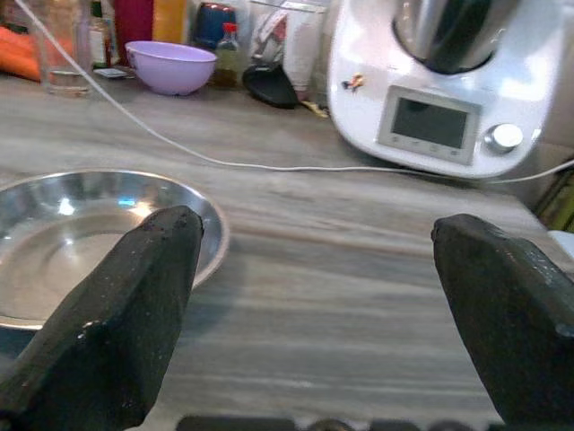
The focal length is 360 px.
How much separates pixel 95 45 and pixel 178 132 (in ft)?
0.874

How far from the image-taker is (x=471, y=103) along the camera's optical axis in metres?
0.464

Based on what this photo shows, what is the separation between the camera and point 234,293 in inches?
9.22

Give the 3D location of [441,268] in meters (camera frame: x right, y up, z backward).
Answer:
(0.042, -0.016, -0.098)

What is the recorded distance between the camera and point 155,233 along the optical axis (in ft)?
0.257

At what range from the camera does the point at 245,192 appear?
0.353 metres

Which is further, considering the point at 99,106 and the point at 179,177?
the point at 99,106

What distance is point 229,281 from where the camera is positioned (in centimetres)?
24.3

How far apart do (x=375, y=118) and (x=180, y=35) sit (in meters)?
0.418

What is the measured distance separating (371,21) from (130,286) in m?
0.539

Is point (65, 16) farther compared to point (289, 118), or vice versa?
point (289, 118)

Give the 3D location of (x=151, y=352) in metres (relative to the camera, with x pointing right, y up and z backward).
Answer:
(-0.026, -0.028, -0.069)

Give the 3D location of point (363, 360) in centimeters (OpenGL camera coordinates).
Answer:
(4.4, -8.6, -20.6)

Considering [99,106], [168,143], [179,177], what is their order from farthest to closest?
1. [99,106]
2. [168,143]
3. [179,177]

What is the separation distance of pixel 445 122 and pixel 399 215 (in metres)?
0.173

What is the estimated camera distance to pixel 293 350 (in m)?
0.204

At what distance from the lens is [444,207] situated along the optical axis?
1.321ft

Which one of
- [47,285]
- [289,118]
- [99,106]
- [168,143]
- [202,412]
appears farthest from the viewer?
[289,118]

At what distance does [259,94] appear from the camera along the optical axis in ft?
2.076

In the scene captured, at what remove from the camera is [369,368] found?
0.202m

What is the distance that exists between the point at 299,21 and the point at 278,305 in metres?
0.551

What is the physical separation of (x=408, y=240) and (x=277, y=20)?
0.489 m

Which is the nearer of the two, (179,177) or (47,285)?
(47,285)
